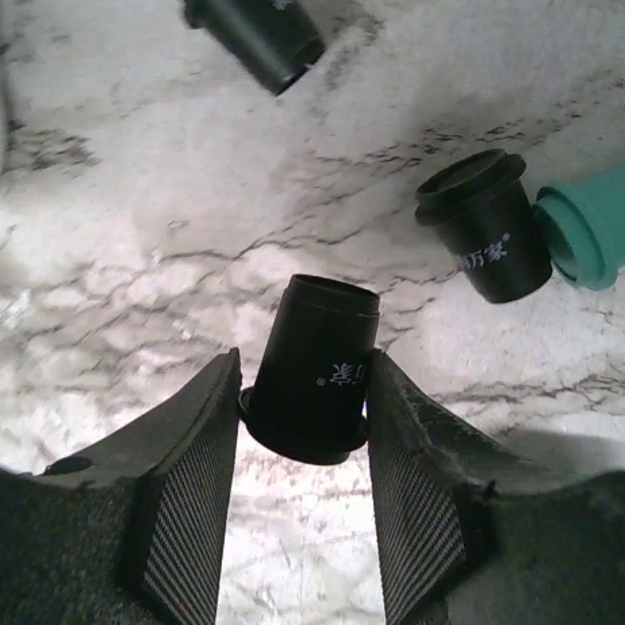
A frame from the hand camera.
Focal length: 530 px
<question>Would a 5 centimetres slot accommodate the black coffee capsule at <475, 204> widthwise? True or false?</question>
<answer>True</answer>
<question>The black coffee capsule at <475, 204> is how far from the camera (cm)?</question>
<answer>15.5 centimetres</answer>
